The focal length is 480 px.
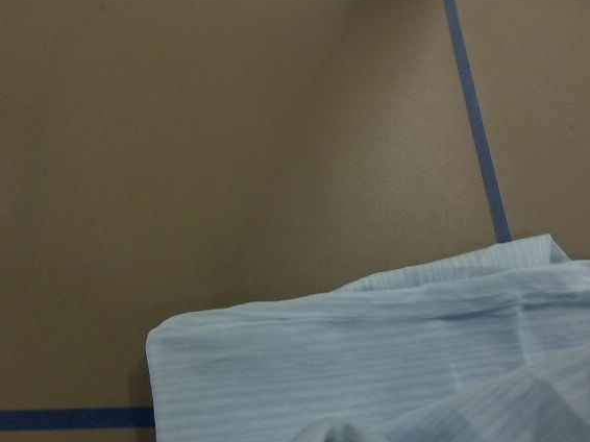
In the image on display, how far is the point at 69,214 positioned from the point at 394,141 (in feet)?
0.723

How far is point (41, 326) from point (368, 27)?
1.019 ft

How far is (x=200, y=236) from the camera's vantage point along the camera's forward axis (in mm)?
300

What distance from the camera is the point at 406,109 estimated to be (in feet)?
1.156

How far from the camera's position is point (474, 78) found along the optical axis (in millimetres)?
370

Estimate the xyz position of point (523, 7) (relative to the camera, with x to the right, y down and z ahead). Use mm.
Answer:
(190, -177, 403)

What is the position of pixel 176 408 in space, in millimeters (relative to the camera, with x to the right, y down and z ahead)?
(-63, 99, 257)

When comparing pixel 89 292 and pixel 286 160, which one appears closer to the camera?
pixel 89 292

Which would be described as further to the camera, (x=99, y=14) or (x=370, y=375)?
(x=99, y=14)

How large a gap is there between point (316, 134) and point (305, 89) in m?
0.039

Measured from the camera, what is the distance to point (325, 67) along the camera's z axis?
1.181 feet

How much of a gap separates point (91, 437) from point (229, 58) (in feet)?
0.854

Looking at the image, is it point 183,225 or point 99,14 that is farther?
point 99,14

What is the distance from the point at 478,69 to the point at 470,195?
11.1 centimetres

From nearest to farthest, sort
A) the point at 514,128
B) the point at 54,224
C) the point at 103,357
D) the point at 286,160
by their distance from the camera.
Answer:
the point at 103,357
the point at 54,224
the point at 286,160
the point at 514,128

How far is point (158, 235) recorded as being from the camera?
0.297 m

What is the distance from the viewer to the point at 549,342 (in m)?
0.289

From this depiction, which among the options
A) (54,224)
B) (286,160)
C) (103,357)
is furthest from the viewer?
(286,160)

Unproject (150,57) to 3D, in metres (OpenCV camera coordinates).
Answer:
(-0.105, -0.118, 0.347)

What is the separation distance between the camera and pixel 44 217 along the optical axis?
0.294m

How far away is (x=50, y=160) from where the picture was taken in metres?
0.309

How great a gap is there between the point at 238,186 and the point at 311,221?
0.053 m

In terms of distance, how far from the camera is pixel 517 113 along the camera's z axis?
1.188 ft
